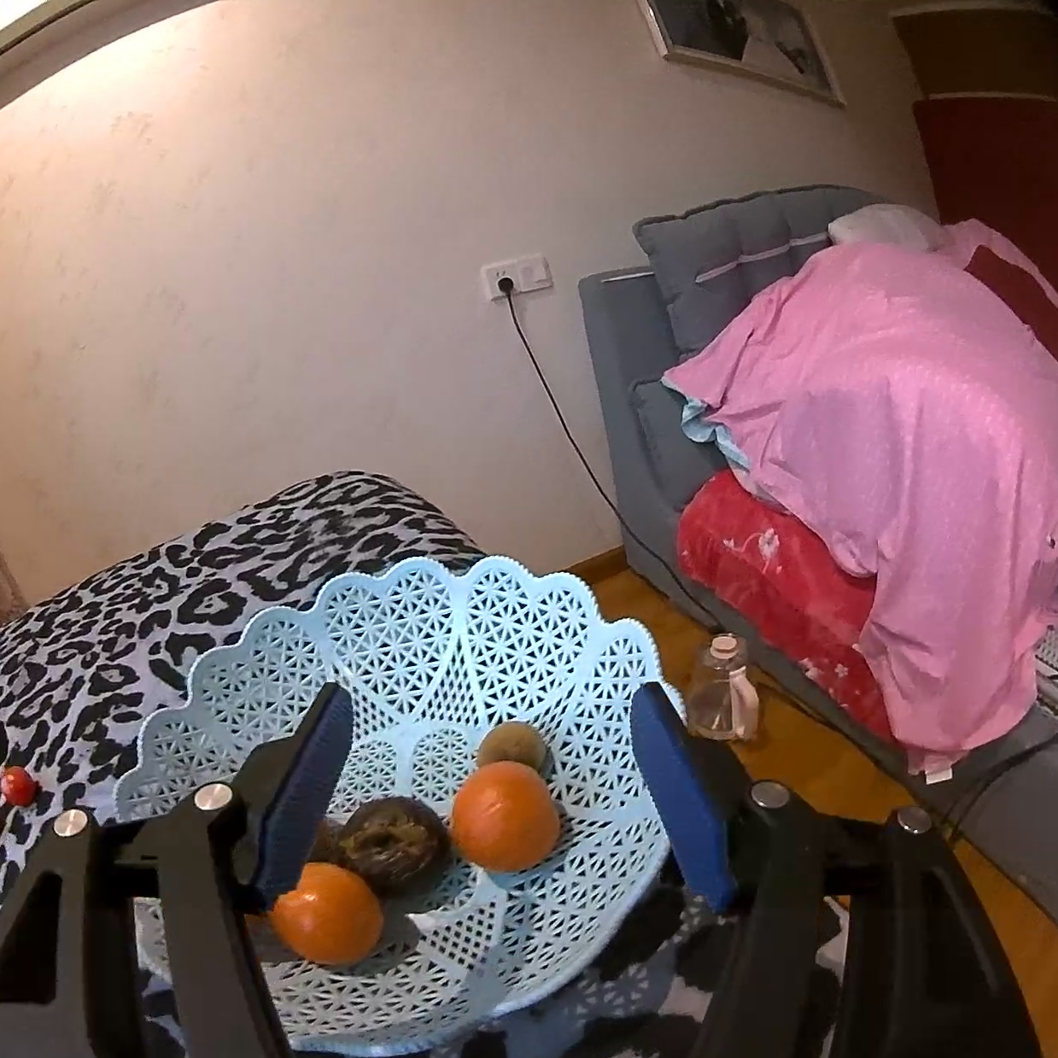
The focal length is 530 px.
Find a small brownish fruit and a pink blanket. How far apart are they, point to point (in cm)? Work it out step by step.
Small brownish fruit: pixel (511, 745), depth: about 18.9 cm
Pink blanket: pixel (918, 427), depth: about 55.6 cm
Offset in the image plane: about 67.4 cm
Depth offset = 55.6 - 18.9 = 36.7 cm
Straight-line distance = sqrt(offset in the image plane^2 + depth offset^2) = sqrt(67.4^2 + 36.7^2) = 76.7 cm
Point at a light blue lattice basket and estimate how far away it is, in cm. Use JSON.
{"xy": [407, 632], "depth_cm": 25.7}
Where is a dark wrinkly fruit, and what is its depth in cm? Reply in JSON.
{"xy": [395, 841], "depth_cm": 15.8}
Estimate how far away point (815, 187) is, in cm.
112.6
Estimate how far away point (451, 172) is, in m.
1.028
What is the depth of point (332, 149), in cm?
91.6
